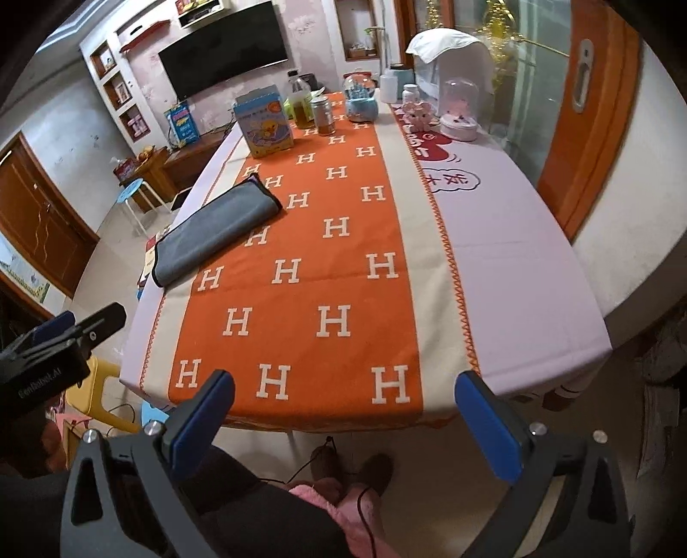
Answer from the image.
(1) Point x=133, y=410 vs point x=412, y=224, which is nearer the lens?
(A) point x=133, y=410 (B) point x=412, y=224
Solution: B
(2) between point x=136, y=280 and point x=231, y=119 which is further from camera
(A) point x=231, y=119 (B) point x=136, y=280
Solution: A
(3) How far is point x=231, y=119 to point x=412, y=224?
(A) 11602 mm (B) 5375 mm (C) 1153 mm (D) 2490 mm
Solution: D
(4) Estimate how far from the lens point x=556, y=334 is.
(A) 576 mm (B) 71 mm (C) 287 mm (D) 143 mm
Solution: C
